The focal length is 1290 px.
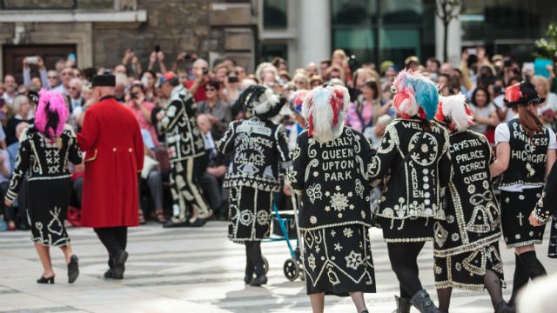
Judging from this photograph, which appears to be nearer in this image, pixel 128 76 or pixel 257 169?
pixel 257 169

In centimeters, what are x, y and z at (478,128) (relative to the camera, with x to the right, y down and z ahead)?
(283, -40, 1827)

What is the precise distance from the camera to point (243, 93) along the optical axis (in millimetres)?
11367

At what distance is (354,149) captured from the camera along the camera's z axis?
8570 millimetres

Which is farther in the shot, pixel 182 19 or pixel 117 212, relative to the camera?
pixel 182 19

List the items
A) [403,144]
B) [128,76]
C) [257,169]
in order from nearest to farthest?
[403,144] < [257,169] < [128,76]

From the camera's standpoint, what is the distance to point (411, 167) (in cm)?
847

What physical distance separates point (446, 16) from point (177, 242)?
996 centimetres

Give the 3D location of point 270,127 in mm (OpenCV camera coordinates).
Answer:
(-72, -255, 11305)

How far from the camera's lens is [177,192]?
1734 cm

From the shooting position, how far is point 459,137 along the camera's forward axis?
8.95 meters

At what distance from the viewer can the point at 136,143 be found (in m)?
12.1

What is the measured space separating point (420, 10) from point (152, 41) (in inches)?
857

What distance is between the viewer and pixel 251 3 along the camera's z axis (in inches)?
911

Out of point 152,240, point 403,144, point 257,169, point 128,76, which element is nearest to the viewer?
point 403,144

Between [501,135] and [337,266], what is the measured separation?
1803 mm

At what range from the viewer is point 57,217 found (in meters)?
11.6

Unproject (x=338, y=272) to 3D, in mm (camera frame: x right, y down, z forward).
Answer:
(391, 762, 8469)

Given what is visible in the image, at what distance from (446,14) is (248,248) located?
12.9 metres

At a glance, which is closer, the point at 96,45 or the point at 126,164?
the point at 126,164

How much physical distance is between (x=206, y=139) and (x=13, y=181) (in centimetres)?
642

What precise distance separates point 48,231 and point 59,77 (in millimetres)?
8511

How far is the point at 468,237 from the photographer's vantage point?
887 centimetres
